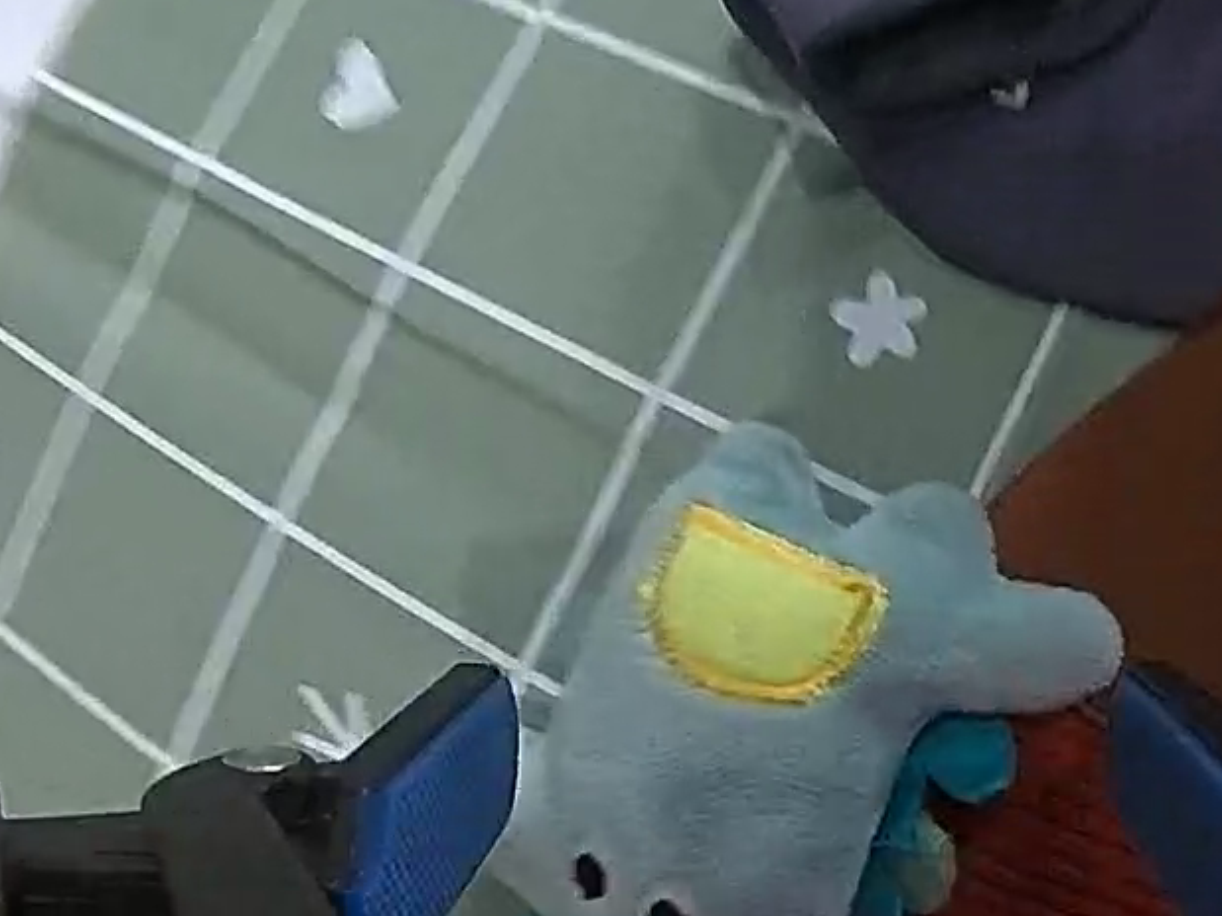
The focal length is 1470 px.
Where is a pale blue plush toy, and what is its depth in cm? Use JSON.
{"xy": [778, 680], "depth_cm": 16.3}
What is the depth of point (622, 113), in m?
0.225
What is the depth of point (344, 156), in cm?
23.5
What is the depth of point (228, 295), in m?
0.235
